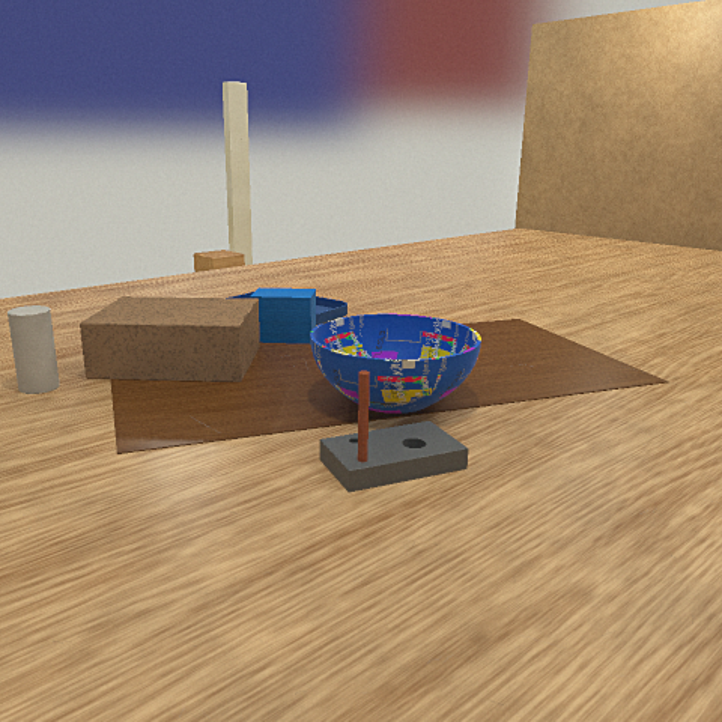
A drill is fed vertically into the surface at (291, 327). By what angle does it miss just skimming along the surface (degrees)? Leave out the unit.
0
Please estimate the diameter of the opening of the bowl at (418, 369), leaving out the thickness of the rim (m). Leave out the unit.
0.127
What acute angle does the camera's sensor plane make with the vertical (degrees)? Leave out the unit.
18
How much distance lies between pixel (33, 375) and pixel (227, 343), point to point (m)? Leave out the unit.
0.159
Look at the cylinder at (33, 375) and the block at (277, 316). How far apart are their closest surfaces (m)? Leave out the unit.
0.196
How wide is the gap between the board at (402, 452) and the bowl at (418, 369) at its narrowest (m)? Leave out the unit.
0.025
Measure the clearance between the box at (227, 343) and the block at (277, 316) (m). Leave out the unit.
0.019
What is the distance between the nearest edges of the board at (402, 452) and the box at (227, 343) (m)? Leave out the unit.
0.161
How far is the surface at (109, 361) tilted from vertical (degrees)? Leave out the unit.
0
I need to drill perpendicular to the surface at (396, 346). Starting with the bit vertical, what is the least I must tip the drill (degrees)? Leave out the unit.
58
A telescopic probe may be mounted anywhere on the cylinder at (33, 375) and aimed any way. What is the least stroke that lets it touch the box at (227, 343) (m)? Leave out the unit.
0.022
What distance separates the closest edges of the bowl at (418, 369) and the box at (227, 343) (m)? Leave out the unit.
0.066
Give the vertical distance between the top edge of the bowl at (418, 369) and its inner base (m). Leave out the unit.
0.051
